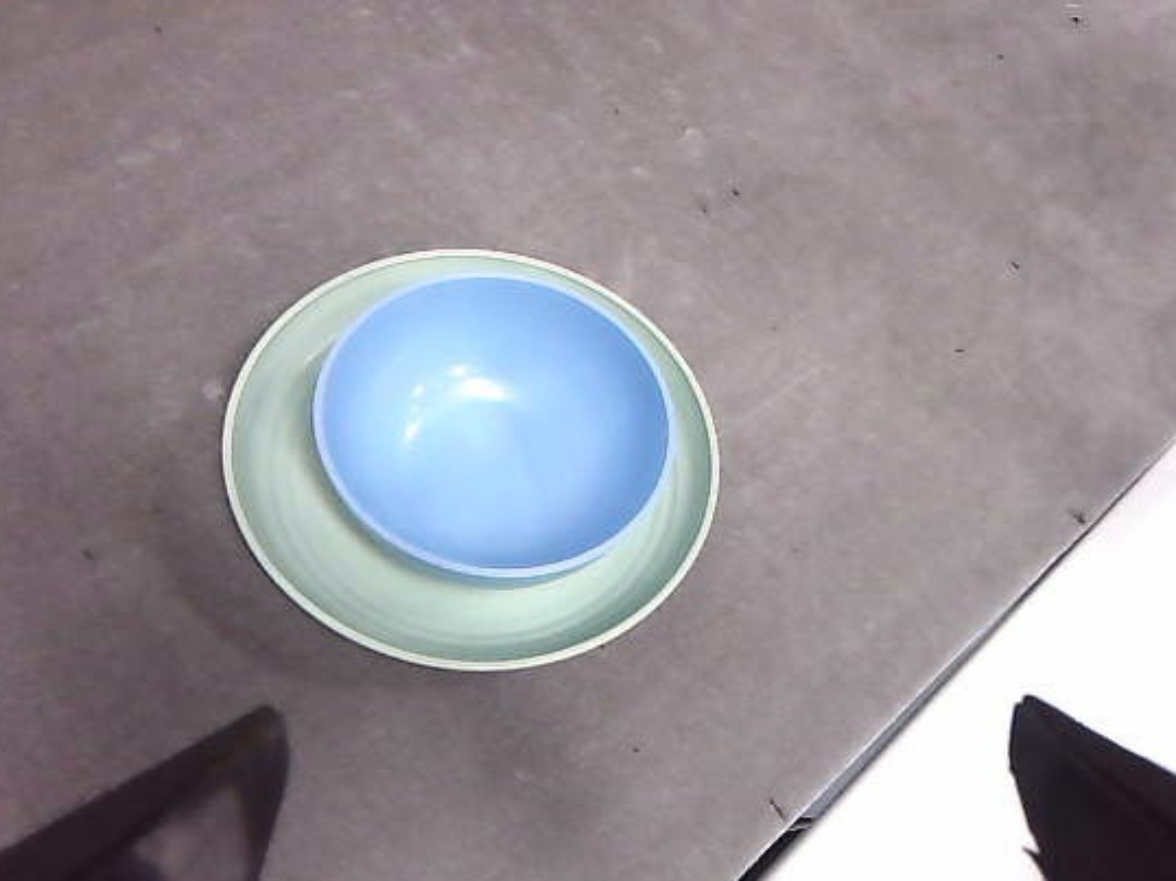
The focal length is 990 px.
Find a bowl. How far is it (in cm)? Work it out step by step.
Pixel: (492, 414)
Edge pixels: (313, 427), (669, 427)
Apparent size = 669 - 313 = 356 px
Physical size ≈ 14.2 cm
Depth = focal length · physical size / apparent size = 990 · 14.2 / 356 = 39.5 cm
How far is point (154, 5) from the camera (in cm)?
52.0
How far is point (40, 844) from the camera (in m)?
0.089
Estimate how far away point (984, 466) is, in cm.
49.3
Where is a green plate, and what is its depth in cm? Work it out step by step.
Pixel: (409, 611)
Edge pixels: (223, 442), (716, 477)
Apparent size = √((716 - 223)² + (477 - 442)²) = 494 px
Physical size ≈ 20.1 cm
Depth = focal length · physical size / apparent size = 990 · 20.1 / 494 = 40.3 cm
